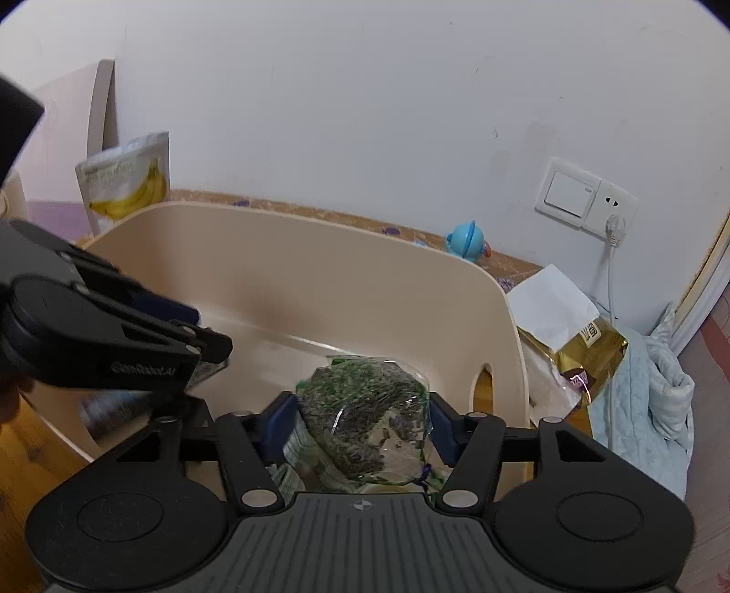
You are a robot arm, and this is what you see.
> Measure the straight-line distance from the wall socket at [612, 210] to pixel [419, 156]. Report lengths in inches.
12.5 inches
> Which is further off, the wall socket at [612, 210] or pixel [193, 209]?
The wall socket at [612, 210]
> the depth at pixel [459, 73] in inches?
13.9 inches
